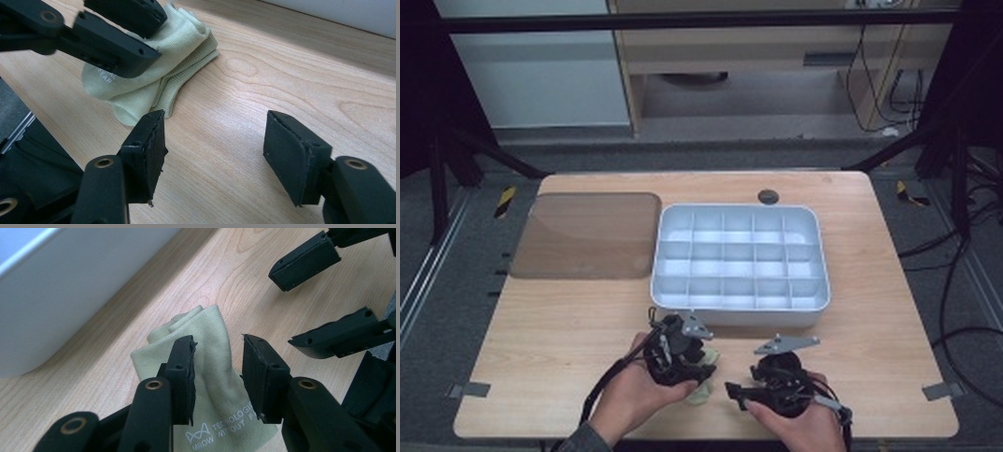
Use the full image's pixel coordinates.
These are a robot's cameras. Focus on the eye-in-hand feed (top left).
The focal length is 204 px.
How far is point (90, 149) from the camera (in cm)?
16.1
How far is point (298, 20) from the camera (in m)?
0.148
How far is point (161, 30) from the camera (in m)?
0.108
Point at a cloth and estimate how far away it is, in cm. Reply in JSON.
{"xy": [187, 42], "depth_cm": 10.2}
